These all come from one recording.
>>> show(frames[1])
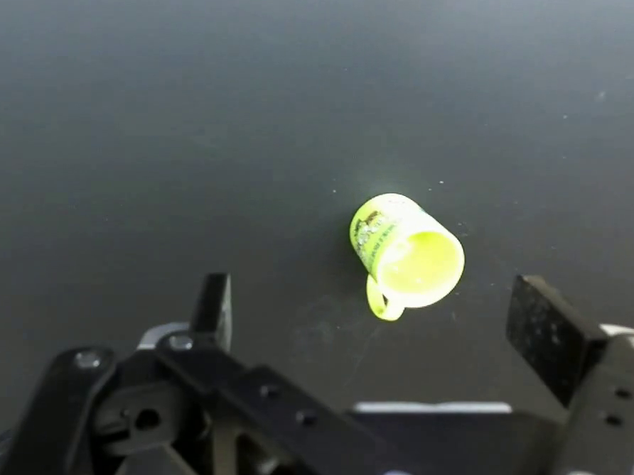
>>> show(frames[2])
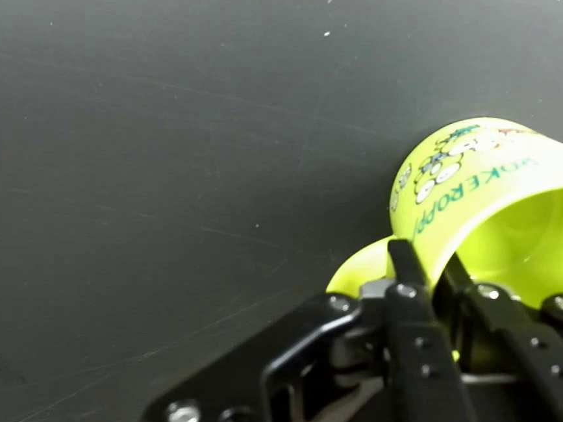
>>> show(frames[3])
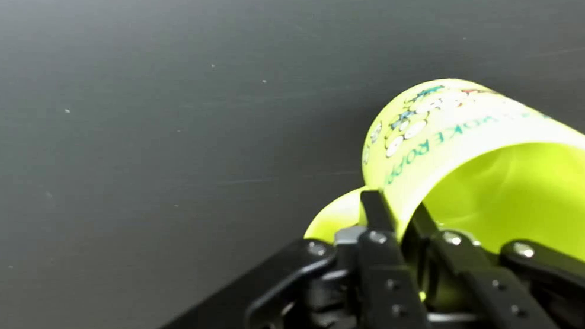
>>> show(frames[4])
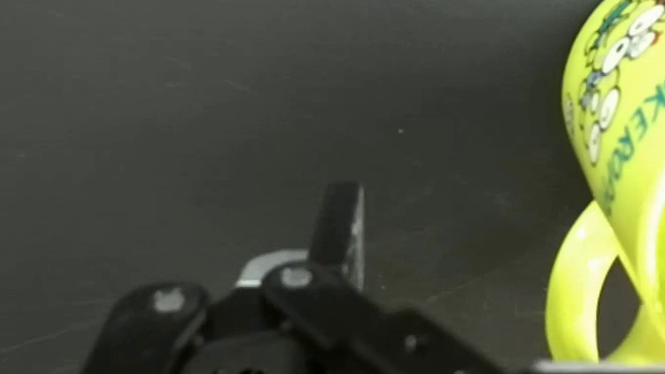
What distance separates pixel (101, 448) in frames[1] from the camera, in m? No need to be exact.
Pixel (101, 448) in frames[1] sits about 0.10m away.

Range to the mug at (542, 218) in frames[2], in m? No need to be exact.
That's 0.21m.

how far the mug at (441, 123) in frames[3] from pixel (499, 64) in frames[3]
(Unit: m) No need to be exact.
~0.13m

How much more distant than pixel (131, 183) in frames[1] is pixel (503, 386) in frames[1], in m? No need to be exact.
0.24m more distance.

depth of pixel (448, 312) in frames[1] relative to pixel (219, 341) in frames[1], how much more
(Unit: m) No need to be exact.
Roughly 0.54m farther from the camera.

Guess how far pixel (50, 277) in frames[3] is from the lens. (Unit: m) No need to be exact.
Roughly 0.38m from the viewpoint.

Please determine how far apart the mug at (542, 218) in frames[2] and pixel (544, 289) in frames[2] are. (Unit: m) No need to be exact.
Around 0.03m.

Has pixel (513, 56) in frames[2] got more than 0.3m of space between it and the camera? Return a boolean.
False

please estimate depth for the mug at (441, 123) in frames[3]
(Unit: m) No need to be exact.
About 0.16m from the camera.

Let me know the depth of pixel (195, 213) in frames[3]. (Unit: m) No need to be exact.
Somewhere near 0.33m.

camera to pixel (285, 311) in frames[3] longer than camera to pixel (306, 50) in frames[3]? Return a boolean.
False

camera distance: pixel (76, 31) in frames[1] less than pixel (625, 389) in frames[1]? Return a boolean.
False

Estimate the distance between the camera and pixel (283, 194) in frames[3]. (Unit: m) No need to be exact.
I'd say 0.31m.

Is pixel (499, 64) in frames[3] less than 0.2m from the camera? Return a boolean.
False

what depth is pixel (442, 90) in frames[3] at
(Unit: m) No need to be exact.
Approximately 0.18m.

